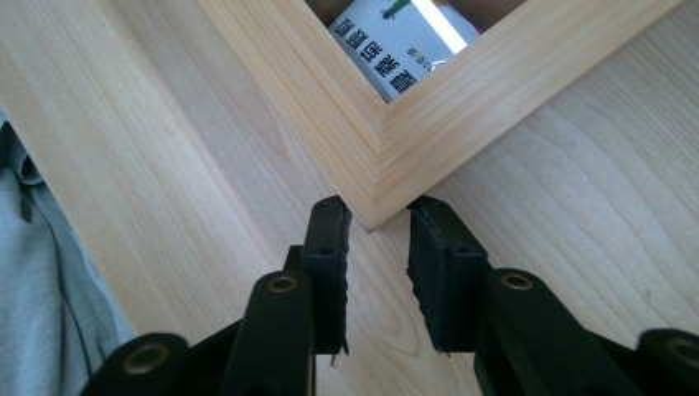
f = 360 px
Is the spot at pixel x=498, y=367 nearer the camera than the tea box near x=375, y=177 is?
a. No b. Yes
b. Yes
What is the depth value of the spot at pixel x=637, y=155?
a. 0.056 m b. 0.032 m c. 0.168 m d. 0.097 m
c. 0.168 m
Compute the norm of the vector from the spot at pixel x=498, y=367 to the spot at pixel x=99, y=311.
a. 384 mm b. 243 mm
b. 243 mm
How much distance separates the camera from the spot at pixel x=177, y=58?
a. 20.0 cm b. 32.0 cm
a. 20.0 cm
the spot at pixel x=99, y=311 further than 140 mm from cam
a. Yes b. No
a. Yes
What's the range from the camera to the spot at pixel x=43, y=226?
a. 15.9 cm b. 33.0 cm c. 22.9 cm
c. 22.9 cm
